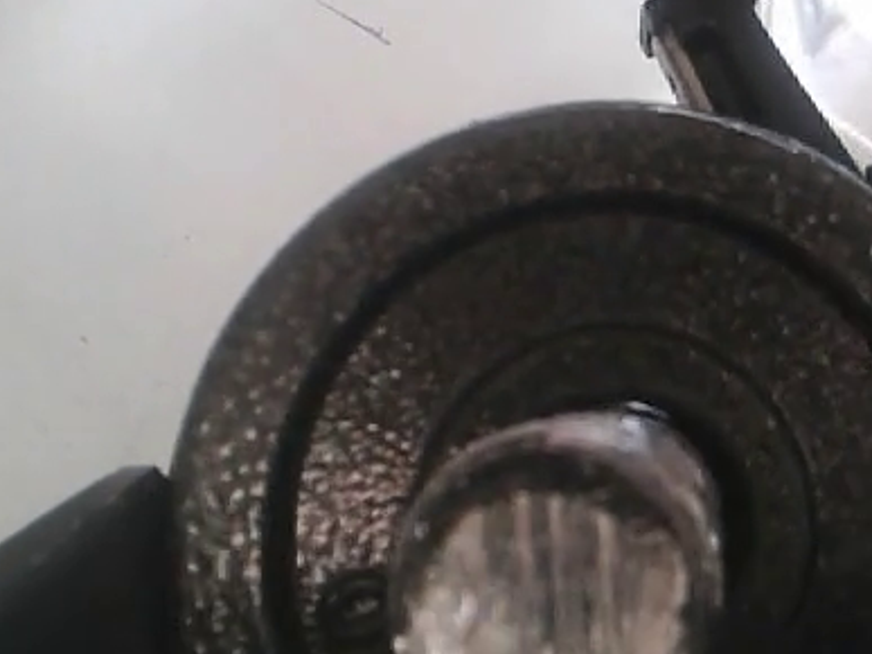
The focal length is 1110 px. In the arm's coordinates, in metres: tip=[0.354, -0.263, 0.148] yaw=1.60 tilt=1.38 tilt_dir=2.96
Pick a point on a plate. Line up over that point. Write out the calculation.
Plate: pixel (627, 276)
Spot straight below the gripper: (615, 543)
Error right in the picture ≈ -0.019 m
Error up in the picture ≈ 0.013 m
Picture right, in the arm's axes = (cos(yaw), sin(yaw)) = (cos(1.60), sin(1.60)) = (-0.029, 1.000)
Picture up, in the arm's axes = (-sin(yaw), cos(yaw)) = (-1.000, -0.029)
Move = error right × picture right + error up × picture up = -0.019 × (-0.029, 1.000) + 0.013 × (-1.000, -0.029) = (-0.012, -0.019) m
New position = tip + move = (0.354, -0.263) + (-0.012, -0.019) = (0.342, -0.282) m
Distance to move = √((-0.012)² + (-0.019)²) = 0.022 m
Lined up already (within 0.02 m)? 0.022 ≥ 0.02, so no
